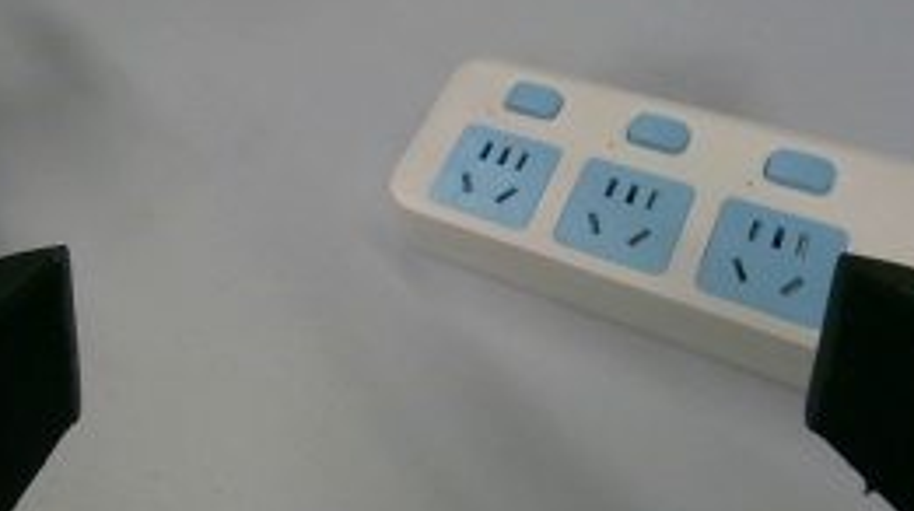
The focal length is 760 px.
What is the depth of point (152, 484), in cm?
24.6
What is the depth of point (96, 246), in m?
0.30
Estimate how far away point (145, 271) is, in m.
0.29
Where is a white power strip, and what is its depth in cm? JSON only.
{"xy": [670, 215], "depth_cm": 22.6}
